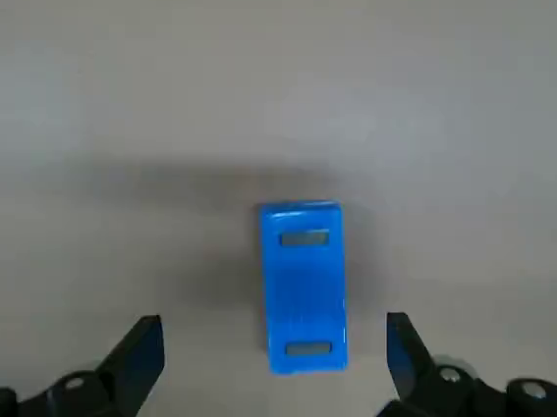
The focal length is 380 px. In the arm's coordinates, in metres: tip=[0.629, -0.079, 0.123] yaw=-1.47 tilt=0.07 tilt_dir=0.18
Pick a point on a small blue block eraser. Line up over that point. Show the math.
Small blue block eraser: pixel (300, 285)
Going straight down, the gripper lands at: (286, 263)
Offset right in the image ≈ 0.008 m
Offset up in the image ≈ -0.015 m
Image right, in the arm's axes = (cos(yaw), sin(yaw)) = (cos(-1.47), sin(-1.47)) = (0.101, -0.995)
Image up, in the arm's axes = (-sin(yaw), cos(yaw)) = (0.995, 0.101)
Move = offset right * image right + offset up * image up = 0.008 * (0.101, -0.995) + (-0.015) * (0.995, 0.101) = (-0.014, -0.009) m
New position = tip + move = (0.629, -0.079) + (-0.014, -0.009) = (0.615, -0.088) m
Length of the move = sqrt((-0.014)^2 + (-0.009)^2) = 0.017 m
Lined up already (within 0.02 m)? 0.017 < 0.02, so yes
